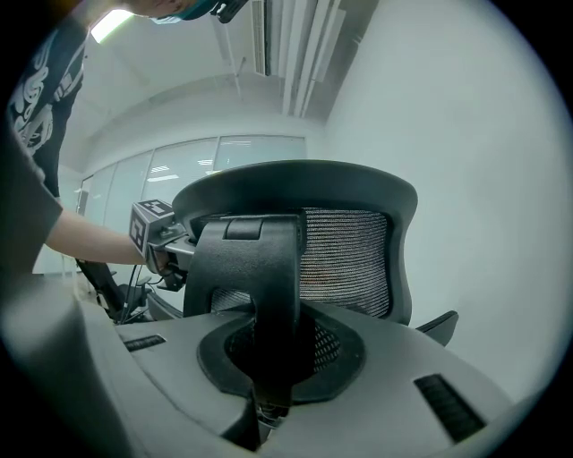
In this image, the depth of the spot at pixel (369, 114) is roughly 69.0 centimeters.
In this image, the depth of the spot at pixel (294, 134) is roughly 147.9 centimeters.
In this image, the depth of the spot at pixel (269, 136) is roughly 146.2 centimeters.
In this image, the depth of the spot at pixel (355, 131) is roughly 88.7 centimeters.
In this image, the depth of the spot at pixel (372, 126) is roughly 68.7 centimeters.
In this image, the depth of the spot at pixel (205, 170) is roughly 135.5 centimeters.
